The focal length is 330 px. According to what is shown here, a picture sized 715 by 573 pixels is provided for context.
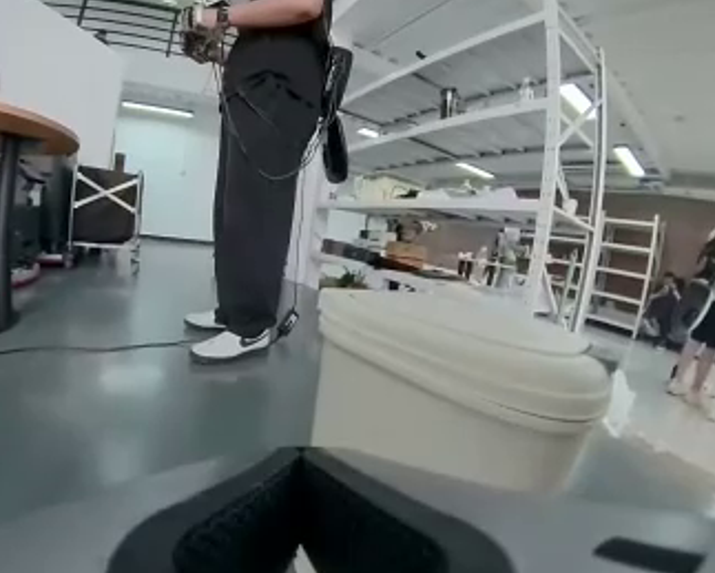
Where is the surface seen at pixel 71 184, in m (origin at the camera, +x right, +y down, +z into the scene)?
(-2.029, -0.753, 1.806)

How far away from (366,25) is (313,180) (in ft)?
4.970

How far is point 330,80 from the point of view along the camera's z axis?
105.7 centimetres

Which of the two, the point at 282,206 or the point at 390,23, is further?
the point at 390,23

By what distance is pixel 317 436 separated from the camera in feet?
1.186

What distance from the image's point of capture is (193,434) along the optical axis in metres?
0.647

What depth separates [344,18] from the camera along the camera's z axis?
7.962ft

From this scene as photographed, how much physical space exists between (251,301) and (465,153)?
1.856m

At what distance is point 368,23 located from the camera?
249.4cm

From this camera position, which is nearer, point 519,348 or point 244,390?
point 519,348

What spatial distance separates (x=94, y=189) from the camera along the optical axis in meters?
1.905

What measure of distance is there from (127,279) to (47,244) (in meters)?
0.753

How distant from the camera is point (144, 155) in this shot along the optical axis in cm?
456.7

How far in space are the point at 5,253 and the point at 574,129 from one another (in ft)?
7.966

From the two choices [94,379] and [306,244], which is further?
[306,244]

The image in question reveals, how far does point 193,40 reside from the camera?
0.860 m

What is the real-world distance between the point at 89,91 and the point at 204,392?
3.331 metres

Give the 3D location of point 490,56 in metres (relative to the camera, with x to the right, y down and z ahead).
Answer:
(0.761, -1.228, 1.584)

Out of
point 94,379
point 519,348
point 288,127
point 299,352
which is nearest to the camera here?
point 519,348

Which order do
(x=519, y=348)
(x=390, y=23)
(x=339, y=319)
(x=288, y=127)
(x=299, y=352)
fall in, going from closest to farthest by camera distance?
(x=519, y=348) → (x=339, y=319) → (x=288, y=127) → (x=299, y=352) → (x=390, y=23)

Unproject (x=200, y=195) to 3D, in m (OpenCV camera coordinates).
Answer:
(-2.686, -1.599, 5.232)

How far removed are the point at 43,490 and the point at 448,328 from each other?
2.169 feet

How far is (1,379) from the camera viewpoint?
55.3 cm
